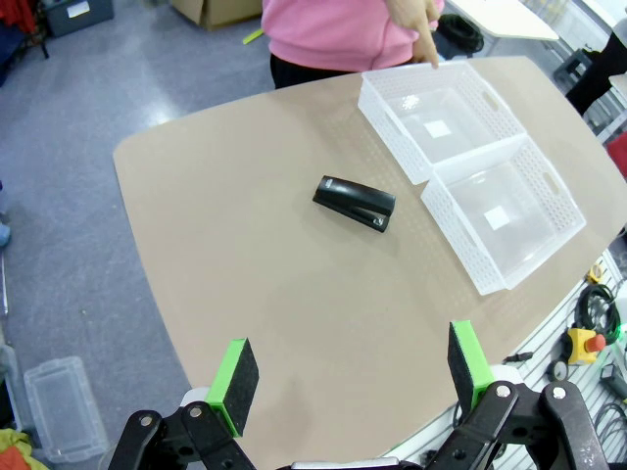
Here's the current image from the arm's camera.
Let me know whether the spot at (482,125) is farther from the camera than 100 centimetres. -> nope
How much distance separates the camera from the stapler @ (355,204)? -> About 50.0 centimetres from the camera.
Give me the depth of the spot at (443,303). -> Somewhere near 50.5 centimetres.
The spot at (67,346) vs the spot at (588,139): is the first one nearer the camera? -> nope
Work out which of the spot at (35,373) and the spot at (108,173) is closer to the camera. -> That's the spot at (35,373).
